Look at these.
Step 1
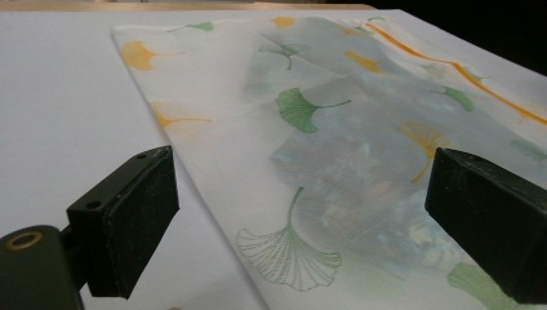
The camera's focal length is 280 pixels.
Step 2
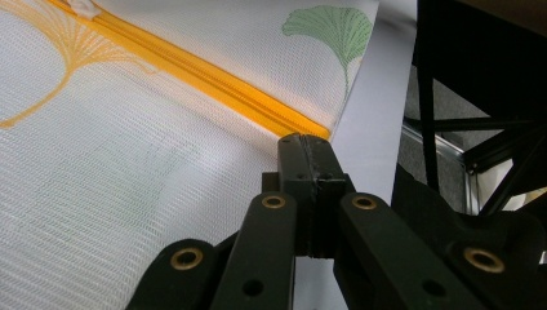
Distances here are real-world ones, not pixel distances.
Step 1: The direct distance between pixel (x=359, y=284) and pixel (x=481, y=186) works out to 9.8 centimetres.
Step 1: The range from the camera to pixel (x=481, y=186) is 7.4 centimetres.
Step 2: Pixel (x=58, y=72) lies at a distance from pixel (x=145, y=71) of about 2.8 centimetres.
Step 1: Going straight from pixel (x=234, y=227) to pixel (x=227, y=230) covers 0.4 centimetres.
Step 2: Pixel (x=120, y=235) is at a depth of 8.2 centimetres.
